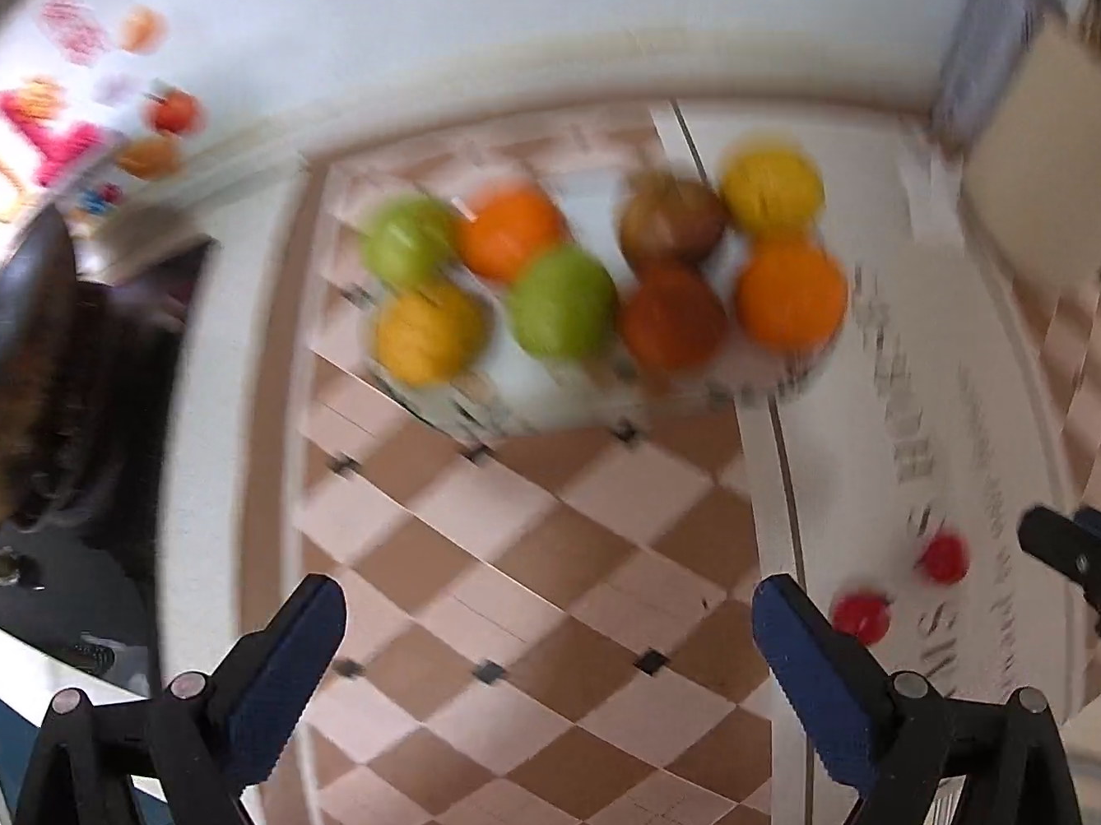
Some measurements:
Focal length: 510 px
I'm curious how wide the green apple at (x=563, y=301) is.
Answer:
about 5.5 cm
